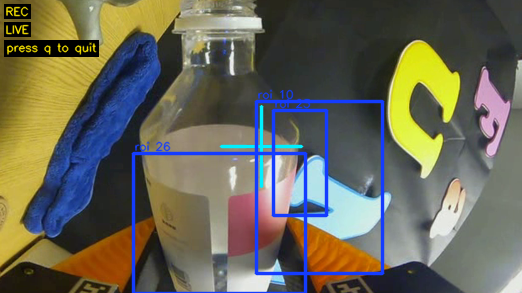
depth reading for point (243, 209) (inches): 3.3
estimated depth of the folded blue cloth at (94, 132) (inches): 11.7
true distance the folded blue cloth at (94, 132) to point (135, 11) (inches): 7.2
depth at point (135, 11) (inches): 10.1
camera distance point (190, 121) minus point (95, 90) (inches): -7.4
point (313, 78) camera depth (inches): 19.5
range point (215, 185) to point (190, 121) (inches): 0.9
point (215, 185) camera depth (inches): 3.0
